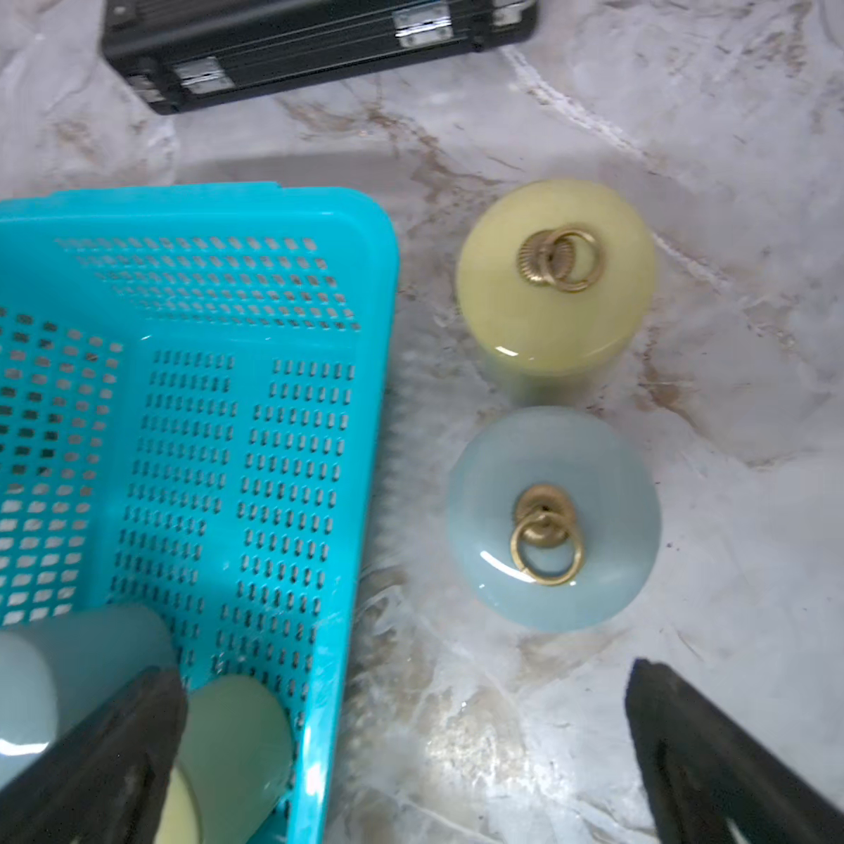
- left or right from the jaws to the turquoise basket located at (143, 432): Left
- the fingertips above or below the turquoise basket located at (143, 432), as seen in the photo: Below
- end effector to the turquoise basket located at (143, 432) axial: 23.6 centimeters
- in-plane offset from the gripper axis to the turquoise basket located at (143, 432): Left: 19.2 centimeters and down: 7.2 centimeters
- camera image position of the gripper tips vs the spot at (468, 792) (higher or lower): Higher
